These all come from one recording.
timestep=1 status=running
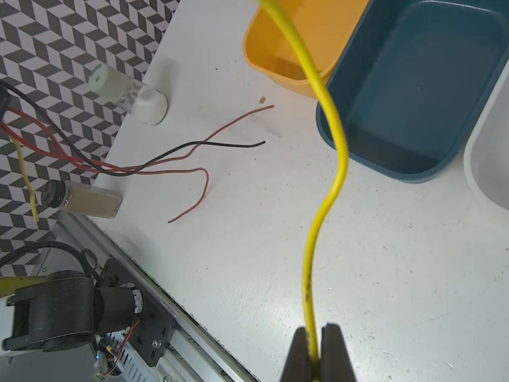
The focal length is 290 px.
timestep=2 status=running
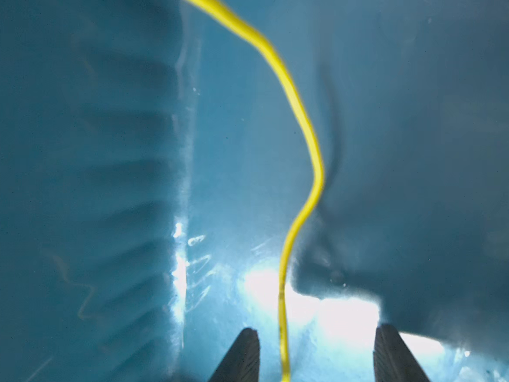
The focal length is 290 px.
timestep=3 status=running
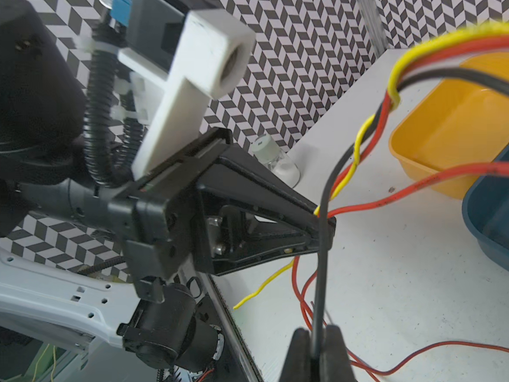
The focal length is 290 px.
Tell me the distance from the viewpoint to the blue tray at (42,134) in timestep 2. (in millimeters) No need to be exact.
82 millimetres.
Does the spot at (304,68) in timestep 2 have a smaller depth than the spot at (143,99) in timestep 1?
Yes.
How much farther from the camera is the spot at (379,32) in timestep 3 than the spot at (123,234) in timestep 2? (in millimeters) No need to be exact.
656 millimetres.
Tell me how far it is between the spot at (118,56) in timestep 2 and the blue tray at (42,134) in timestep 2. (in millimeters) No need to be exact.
27 millimetres.
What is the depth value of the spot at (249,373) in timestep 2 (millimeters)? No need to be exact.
85 millimetres.
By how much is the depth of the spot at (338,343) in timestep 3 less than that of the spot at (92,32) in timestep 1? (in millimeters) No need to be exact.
543 millimetres.
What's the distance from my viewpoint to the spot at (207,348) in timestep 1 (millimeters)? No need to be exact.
419 millimetres.
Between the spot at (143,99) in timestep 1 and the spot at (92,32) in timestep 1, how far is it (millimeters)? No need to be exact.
198 millimetres.
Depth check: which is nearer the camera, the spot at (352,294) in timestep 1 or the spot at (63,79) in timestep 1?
The spot at (352,294) in timestep 1.
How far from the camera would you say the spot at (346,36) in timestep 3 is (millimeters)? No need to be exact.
767 millimetres.
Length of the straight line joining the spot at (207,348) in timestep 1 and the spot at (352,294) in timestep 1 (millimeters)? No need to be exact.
212 millimetres.
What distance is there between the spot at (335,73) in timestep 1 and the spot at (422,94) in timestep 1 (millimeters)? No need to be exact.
118 millimetres.
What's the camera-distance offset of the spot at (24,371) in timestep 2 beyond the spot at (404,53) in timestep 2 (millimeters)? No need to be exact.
26 millimetres.
